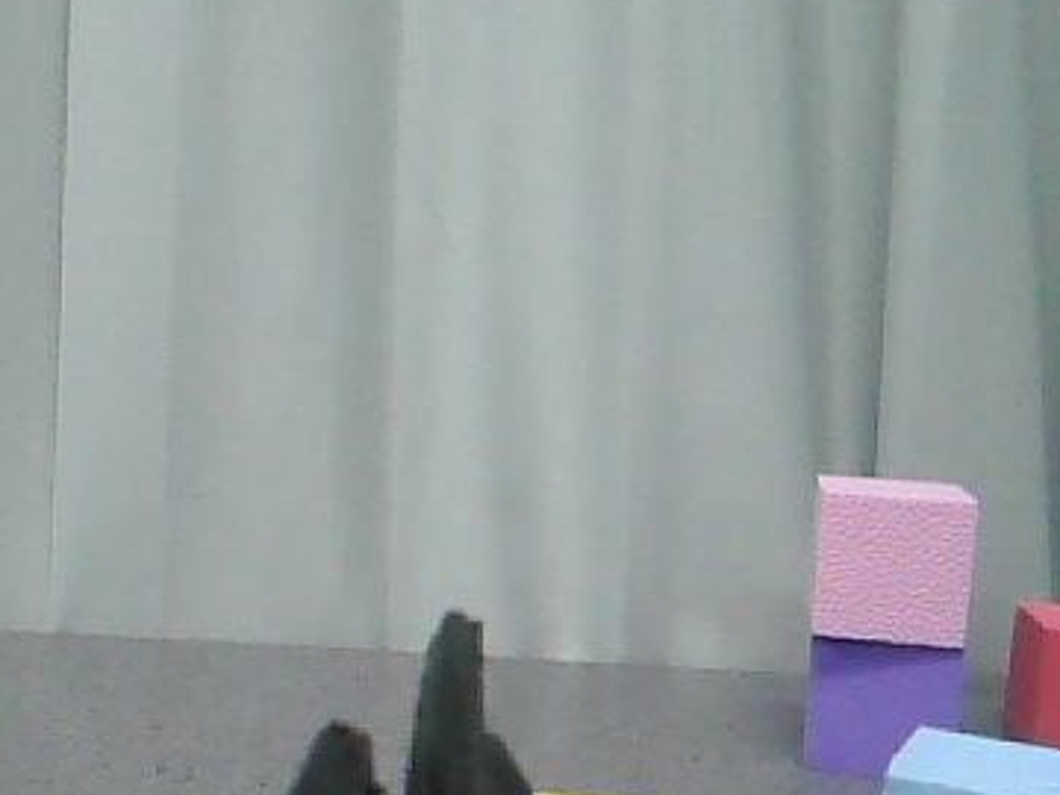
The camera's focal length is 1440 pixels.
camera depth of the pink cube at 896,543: 587 millimetres
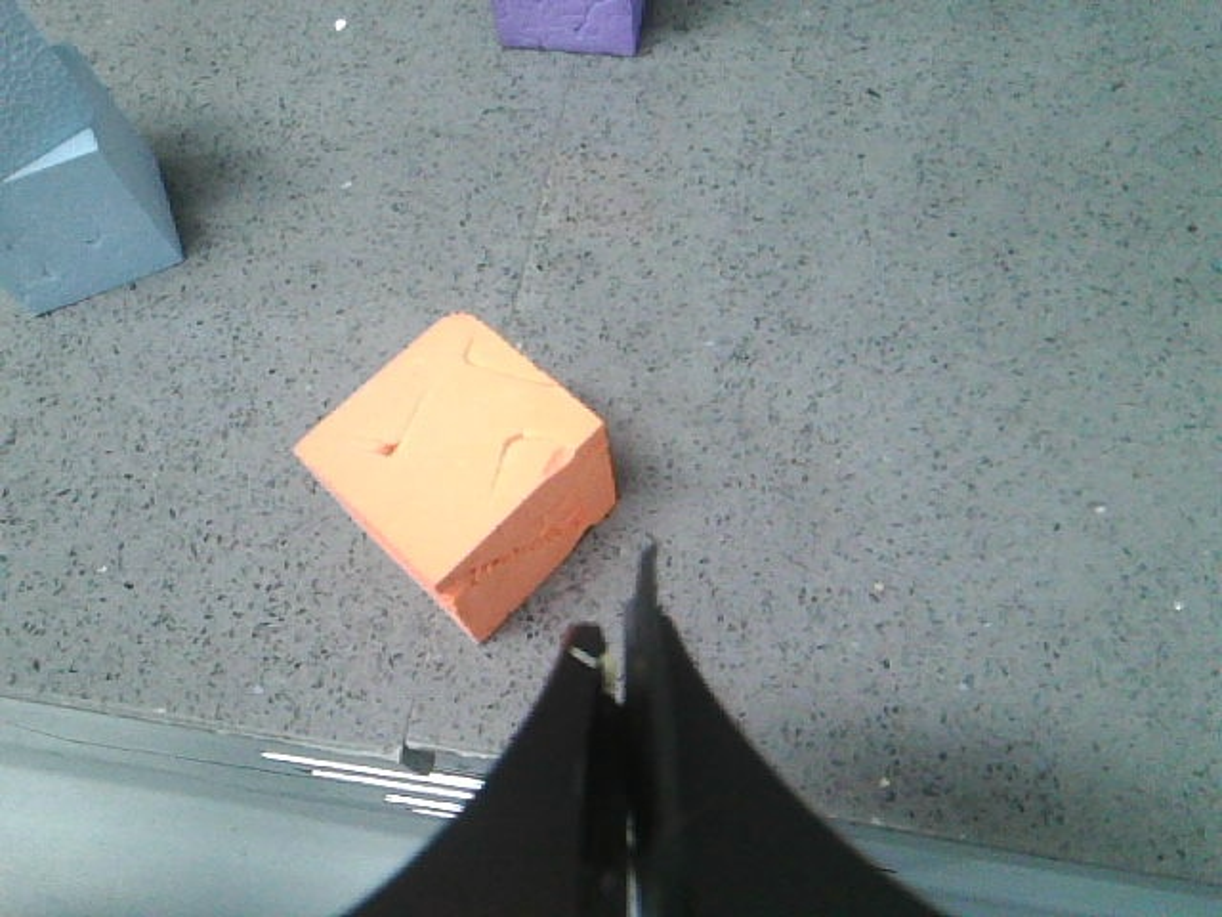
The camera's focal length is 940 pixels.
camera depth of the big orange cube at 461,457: 252 millimetres
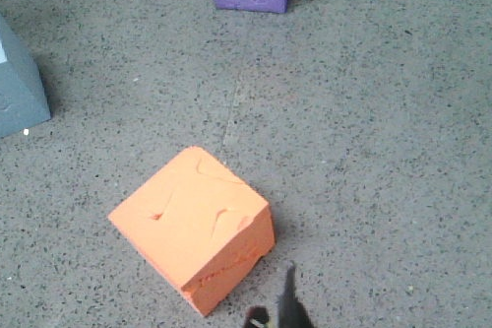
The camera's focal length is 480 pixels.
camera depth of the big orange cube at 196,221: 250 millimetres
